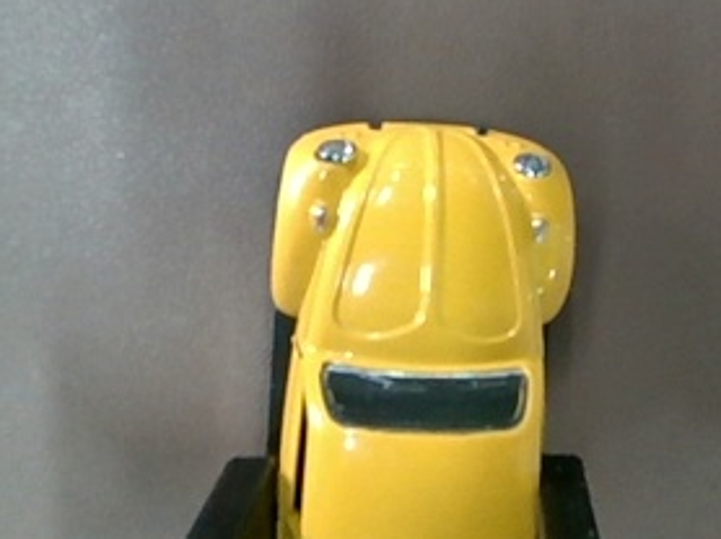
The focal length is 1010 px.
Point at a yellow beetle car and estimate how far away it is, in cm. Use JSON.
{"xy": [424, 237], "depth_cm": 14.7}
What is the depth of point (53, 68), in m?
0.166
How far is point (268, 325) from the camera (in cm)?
17.3
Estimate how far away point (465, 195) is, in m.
0.148
